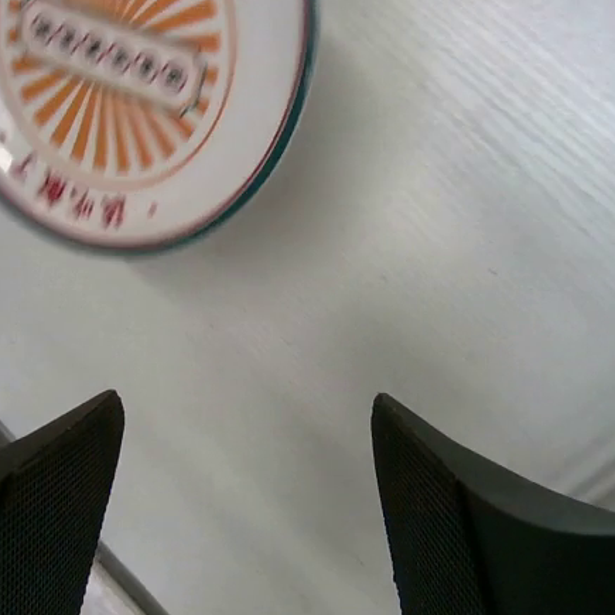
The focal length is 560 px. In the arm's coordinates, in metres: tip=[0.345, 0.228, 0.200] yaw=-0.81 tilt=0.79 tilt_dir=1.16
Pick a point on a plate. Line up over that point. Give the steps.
Plate: pixel (126, 119)
Spot straight below the gripper: (375, 321)
Gap right in the picture ≈ -0.086 m
Gap up in the picture ≈ 0.093 m
Picture right, in the arm's axes = (cos(yaw), sin(yaw)) = (cos(-0.81), sin(-0.81)) = (0.689, -0.724)
Picture up, in the arm's axes = (-sin(yaw), cos(yaw)) = (0.724, 0.689)
Move = gap right * picture right + gap up * picture up = -0.086 * (0.689, -0.724) + 0.093 * (0.724, 0.689) = (0.008, 0.126) m
New position = tip + move = (0.345, 0.228) + (0.008, 0.126) = (0.353, 0.354) m
Distance to move = sqrt(0.008^2 + 0.126^2) = 0.126 m
Lined up before moving (within 0.02 m)? 0.126 >= 0.02, so no
